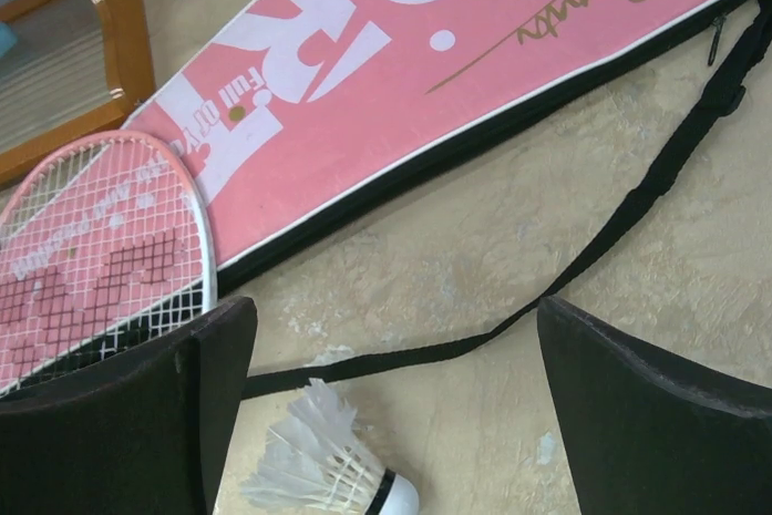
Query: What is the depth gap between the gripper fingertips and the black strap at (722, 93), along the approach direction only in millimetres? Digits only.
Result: 150
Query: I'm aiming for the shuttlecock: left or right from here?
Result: left
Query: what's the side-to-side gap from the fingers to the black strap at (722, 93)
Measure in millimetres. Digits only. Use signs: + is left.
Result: -177
